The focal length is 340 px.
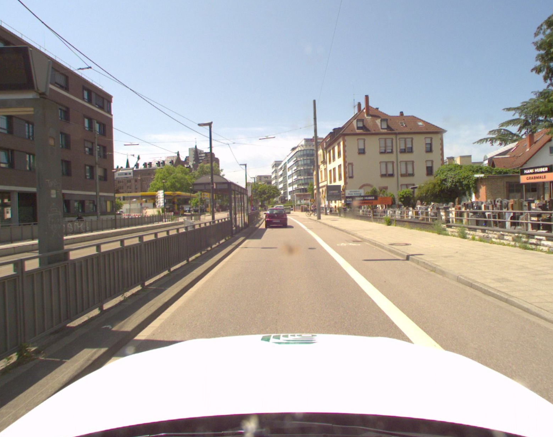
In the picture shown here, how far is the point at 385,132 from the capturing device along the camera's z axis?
48000 millimetres

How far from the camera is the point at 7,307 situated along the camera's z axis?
325 centimetres

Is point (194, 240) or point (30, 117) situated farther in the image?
point (194, 240)

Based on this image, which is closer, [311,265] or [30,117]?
[30,117]

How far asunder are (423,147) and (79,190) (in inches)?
1779

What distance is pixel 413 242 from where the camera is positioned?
1260 centimetres

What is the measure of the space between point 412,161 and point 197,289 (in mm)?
47968

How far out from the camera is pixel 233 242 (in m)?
14.4

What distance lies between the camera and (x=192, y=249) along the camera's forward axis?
31.4 feet

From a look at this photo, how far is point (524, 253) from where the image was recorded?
856 cm

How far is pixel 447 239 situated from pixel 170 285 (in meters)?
10.1

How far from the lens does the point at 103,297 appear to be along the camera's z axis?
16.1 feet

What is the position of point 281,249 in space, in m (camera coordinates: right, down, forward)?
(0.19, 1.11, 12.57)

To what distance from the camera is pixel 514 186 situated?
2966cm

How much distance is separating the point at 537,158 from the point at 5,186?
5999 cm

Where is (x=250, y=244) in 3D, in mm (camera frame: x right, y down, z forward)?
(-1063, 1053, 14376)

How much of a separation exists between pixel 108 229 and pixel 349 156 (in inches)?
1302

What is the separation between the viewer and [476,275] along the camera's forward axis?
22.2 feet

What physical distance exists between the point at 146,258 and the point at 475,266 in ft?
23.0

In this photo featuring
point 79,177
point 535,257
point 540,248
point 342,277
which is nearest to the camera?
point 342,277

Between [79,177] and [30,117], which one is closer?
[30,117]

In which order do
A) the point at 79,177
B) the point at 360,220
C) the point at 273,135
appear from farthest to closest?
the point at 79,177 > the point at 273,135 > the point at 360,220

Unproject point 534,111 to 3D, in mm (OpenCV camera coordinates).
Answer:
(9726, -3960, 12488)
